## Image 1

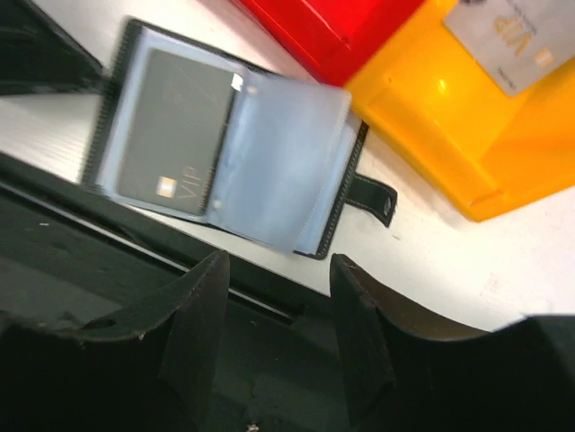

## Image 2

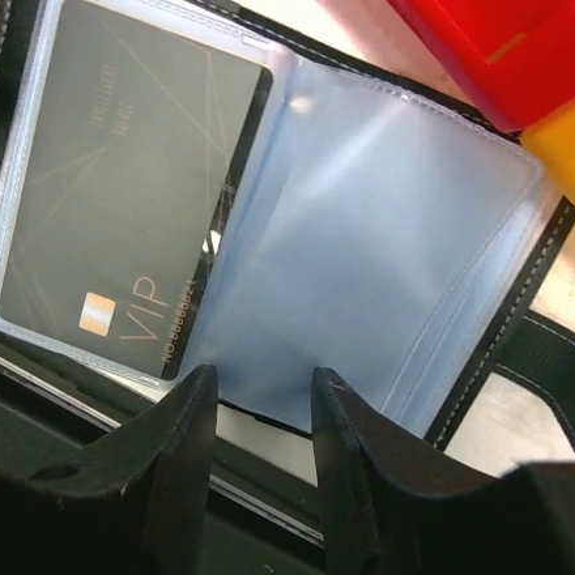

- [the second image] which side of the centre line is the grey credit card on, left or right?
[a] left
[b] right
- a
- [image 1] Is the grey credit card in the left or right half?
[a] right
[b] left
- b
